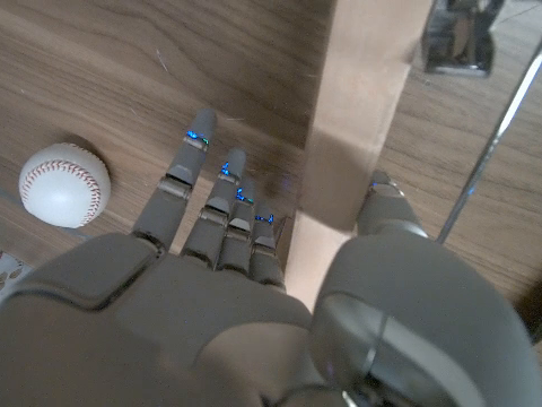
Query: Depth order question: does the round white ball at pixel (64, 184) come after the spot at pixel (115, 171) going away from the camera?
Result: No.
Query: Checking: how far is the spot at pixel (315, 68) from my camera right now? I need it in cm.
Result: 14.9
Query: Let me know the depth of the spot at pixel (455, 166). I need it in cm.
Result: 16.3
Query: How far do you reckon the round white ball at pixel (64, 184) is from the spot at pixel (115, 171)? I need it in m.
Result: 0.056
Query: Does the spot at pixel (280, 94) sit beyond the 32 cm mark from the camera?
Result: No.
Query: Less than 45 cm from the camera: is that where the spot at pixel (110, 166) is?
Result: Yes.
